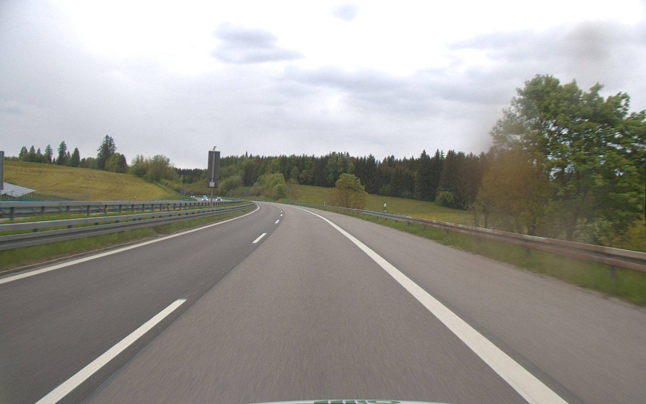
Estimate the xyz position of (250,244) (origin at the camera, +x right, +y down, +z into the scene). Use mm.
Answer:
(-2685, 1512, 18698)

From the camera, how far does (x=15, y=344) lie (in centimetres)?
588

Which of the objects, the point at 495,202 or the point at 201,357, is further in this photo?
the point at 495,202

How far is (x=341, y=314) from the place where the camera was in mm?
7420

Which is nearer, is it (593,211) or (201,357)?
(201,357)

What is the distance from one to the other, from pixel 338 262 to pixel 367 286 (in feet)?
13.1

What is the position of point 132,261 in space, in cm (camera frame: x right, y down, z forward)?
(-509, 154, 1410)

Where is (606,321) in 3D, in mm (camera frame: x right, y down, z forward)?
(3603, 1510, 7033)

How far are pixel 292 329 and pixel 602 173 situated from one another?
810 inches

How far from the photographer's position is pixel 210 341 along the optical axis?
596 cm

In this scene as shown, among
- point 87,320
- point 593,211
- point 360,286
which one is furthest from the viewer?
point 593,211

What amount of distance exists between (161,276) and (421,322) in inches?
238

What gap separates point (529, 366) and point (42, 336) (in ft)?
17.2

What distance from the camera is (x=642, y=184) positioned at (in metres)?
26.0

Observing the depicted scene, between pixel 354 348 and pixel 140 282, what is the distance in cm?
590

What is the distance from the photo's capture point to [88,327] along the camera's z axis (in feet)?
21.8

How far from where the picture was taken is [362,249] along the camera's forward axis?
1708 centimetres

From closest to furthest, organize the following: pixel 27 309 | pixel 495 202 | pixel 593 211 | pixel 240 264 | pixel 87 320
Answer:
pixel 87 320
pixel 27 309
pixel 240 264
pixel 593 211
pixel 495 202

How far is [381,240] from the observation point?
21.3m

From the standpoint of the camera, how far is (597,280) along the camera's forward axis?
10.1 metres

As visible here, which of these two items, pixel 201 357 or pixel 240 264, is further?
pixel 240 264

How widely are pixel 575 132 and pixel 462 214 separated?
11.9 m

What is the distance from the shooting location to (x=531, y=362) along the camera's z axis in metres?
5.19
